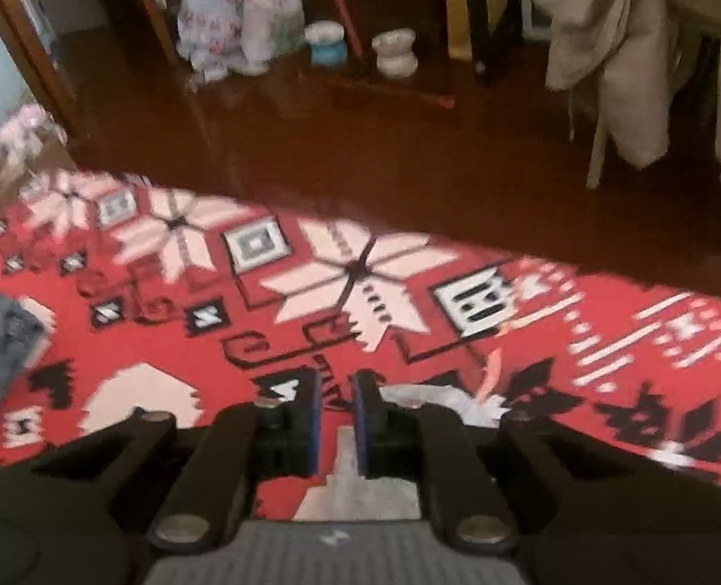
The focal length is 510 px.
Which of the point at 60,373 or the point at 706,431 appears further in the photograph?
the point at 60,373

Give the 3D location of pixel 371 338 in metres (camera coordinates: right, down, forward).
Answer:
(0.005, 0.021, 0.236)

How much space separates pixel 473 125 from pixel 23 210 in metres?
1.011

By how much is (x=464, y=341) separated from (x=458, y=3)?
48.31 inches

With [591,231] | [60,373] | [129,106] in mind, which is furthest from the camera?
[129,106]

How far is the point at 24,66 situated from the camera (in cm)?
124.8

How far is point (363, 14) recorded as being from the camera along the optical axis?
132.4 cm

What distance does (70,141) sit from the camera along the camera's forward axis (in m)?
1.471

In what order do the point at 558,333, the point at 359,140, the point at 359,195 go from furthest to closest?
the point at 359,140 > the point at 359,195 > the point at 558,333

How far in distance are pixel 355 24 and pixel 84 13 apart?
1.966 metres

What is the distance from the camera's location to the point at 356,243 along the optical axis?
273 mm

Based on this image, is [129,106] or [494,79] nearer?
[494,79]

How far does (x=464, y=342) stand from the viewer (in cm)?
22.6

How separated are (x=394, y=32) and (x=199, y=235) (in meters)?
1.249

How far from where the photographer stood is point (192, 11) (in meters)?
1.546

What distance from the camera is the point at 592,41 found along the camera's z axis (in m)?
0.632

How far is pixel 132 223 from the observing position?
1.055 feet

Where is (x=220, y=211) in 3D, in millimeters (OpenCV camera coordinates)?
(-87, -51, 309)

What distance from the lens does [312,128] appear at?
1.278 m

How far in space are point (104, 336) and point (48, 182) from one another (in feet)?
0.703

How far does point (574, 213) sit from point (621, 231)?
0.102 metres

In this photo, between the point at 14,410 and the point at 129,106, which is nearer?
the point at 14,410

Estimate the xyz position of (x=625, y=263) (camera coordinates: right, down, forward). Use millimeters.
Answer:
(474, -45, 822)
